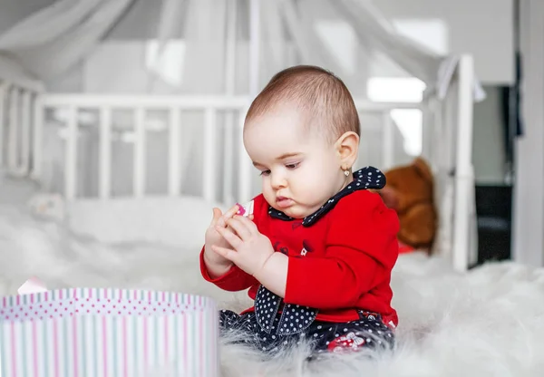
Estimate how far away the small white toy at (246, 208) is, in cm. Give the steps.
Edge pixels: (236, 204), (253, 204)
Physical size: about 2.5 cm
Size in pixels = 253 - 236 = 17 px
Focal length: about 670 px
Depth = focal length * physical size / size in pixels = 670 * 2.5 / 17 = 98.5 cm
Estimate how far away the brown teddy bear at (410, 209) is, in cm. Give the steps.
Edge pixels: (393, 168), (430, 252)
Physical size: about 32.6 cm
Size in pixels = sqrt((430 - 393)^2 + (252 - 168)^2) = 92 px
Depth = focal length * physical size / size in pixels = 670 * 32.6 / 92 = 237.4 cm
